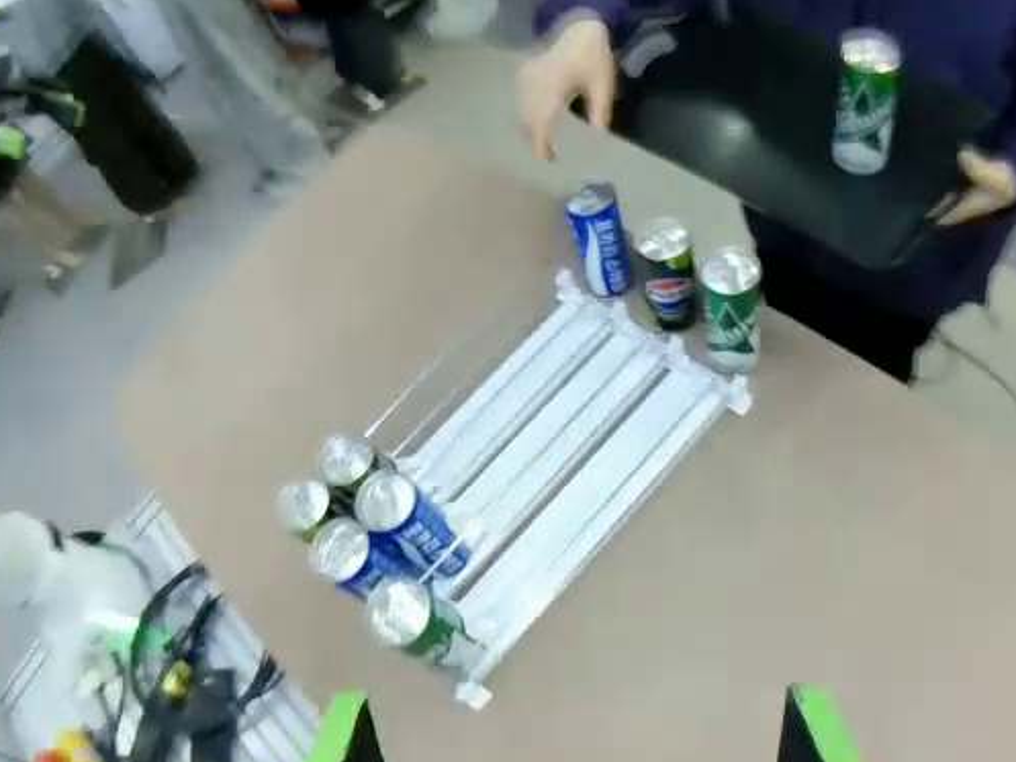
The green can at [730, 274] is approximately 4.8 centimetres in width.
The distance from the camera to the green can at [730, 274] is 60.4 centimetres.
